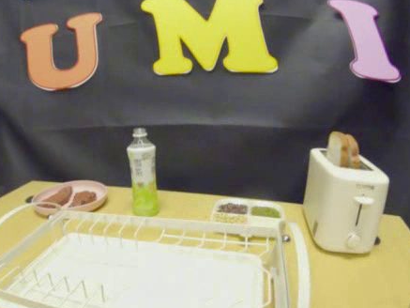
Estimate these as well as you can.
Operator: Say the depth of pixel (77, 283). [centimeters]
Robot: 36.9
Operator: Say the depth of the green drink bottle at (144, 172). [centimeters]
Robot: 63.2
Operator: Say the depth of pixel (4, 223). [centimeters]
Robot: 57.9
Operator: Say the depth of pixel (226, 98). [centimeters]
Robot: 83.9
Operator: Say the depth of pixel (317, 288). [centimeters]
Robot: 41.4
